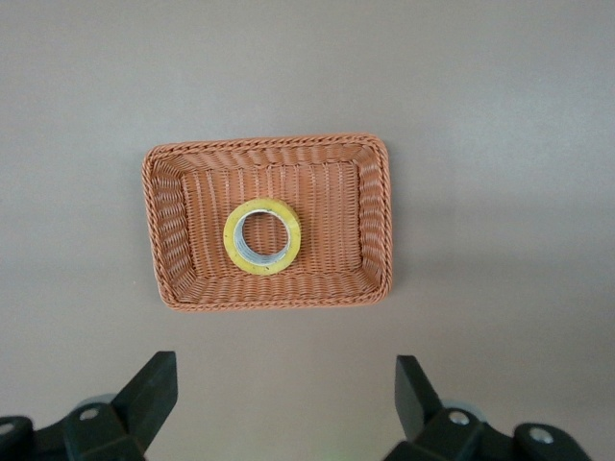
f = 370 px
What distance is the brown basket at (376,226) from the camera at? 54.5cm
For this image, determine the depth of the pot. There isn't a pot in this view.
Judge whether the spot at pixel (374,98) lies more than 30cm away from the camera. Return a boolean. true
